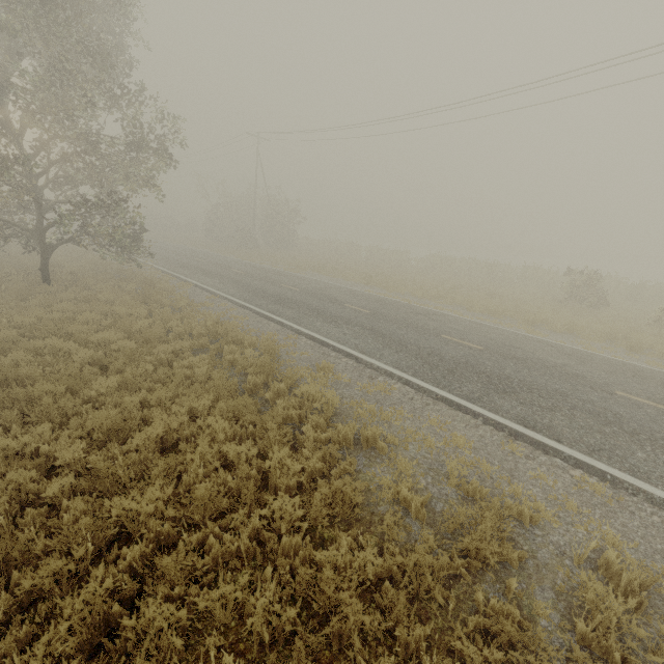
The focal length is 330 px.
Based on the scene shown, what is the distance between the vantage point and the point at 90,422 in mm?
5730

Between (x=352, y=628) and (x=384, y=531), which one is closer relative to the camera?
(x=352, y=628)

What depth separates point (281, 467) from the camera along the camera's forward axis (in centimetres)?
539

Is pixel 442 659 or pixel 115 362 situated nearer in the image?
pixel 442 659

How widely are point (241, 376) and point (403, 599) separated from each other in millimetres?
6271

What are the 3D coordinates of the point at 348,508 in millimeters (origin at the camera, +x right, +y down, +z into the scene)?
(233, 2562, 4809)

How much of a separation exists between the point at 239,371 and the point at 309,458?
3.86m

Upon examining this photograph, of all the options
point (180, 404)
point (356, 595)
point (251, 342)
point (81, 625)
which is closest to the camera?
point (81, 625)

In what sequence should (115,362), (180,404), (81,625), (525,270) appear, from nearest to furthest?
(81,625) < (180,404) < (115,362) < (525,270)

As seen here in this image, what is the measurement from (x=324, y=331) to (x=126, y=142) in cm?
1192

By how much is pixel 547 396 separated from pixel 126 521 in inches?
345

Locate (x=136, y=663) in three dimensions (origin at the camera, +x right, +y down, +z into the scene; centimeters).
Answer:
(-170, 288, 289)

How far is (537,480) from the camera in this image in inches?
223

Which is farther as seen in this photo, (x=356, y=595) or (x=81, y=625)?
(x=356, y=595)

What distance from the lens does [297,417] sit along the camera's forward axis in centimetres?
690

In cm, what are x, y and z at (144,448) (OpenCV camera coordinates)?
(-305, 190, 541)

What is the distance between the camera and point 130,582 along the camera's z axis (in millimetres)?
3639

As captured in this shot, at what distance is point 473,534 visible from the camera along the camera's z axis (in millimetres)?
4062

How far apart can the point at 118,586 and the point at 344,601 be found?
2544mm

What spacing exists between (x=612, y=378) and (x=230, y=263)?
23589 millimetres

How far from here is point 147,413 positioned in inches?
261

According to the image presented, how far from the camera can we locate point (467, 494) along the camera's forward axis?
5.22 metres
